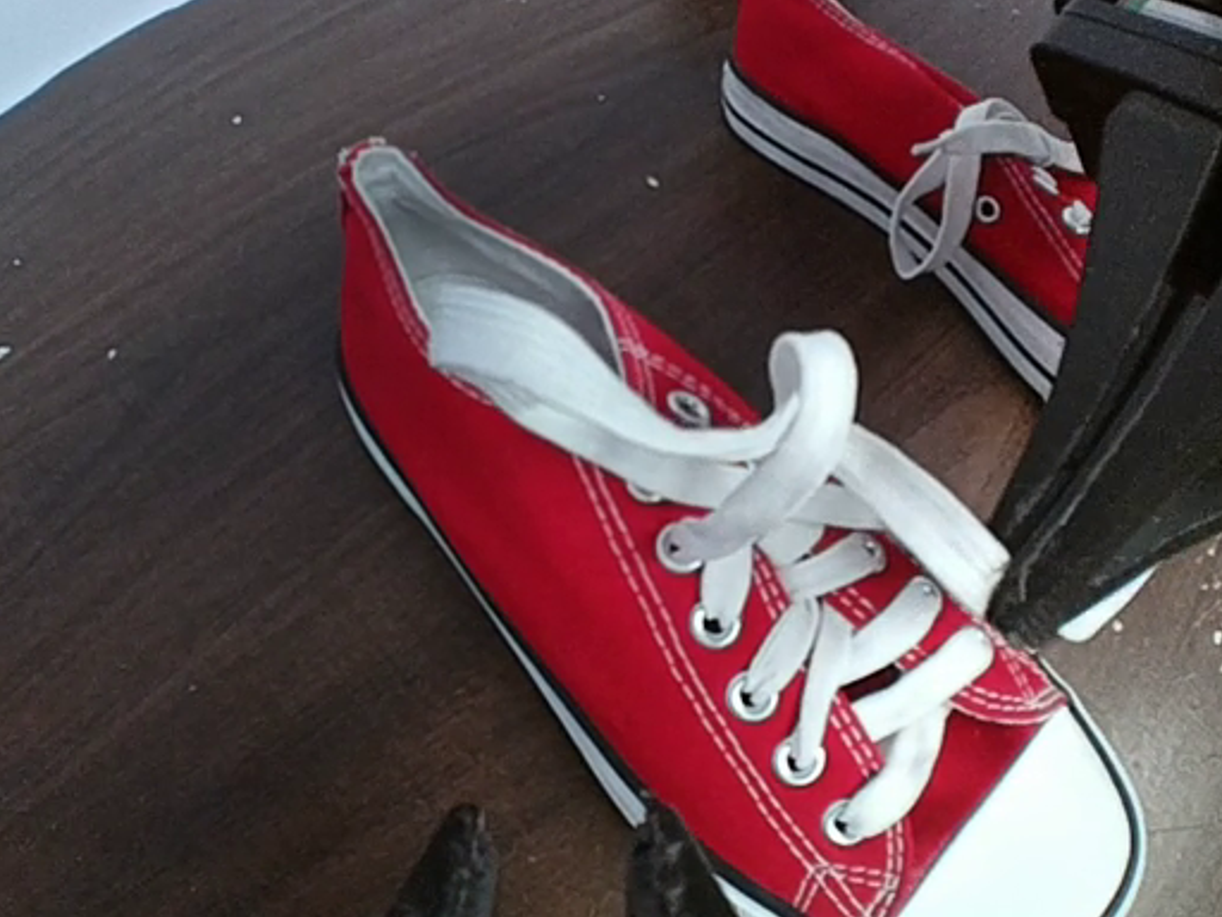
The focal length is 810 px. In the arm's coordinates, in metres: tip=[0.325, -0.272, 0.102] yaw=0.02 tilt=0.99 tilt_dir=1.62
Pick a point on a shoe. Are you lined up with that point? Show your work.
Shoe: pixel (736, 598)
Spot straight below the gripper: (572, 859)
Offset right in the image ≈ 0.031 m
Offset up in the image ≈ 0.045 m
Image right, in the arm's axes = (cos(yaw), sin(yaw)) = (cos(0.02), sin(0.02)) = (1.000, 0.020)
Image up, in the arm's axes = (-sin(yaw), cos(yaw)) = (-0.020, 1.000)
Move = offset right × image right + offset up × image up = 0.031 × (1.000, 0.020) + 0.045 × (-0.020, 1.000) = (0.030, 0.046) m
Target = tip + move = (0.325, -0.272) + (0.030, 0.046) = (0.355, -0.226) m
Length of the move = √(0.030² + 0.046²) = 0.055 m
Lined up (within 0.02 m)? 0.055 ≥ 0.02, so no
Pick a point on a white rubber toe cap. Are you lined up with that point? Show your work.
White rubber toe cap: pixel (1027, 879)
Spot straight below the gripper: (572, 859)
Offset right in the image ≈ 0.091 m
Offset up in the image ≈ -0.015 m
Image right, in the arm's axes = (cos(yaw), sin(yaw)) = (cos(0.02), sin(0.02)) = (1.000, 0.020)
Image up, in the arm's axes = (-sin(yaw), cos(yaw)) = (-0.020, 1.000)
Move = offset right × image right + offset up × image up = 0.091 × (1.000, 0.020) + (-0.015) × (-0.020, 1.000) = (0.091, -0.013) m
Target = tip + move = (0.325, -0.272) + (0.091, -0.013) = (0.416, -0.285) m
Length of the move = √(0.091² + (-0.013)²) = 0.092 m
Lined up (within 0.02 m)? 0.092 ≥ 0.02, so no
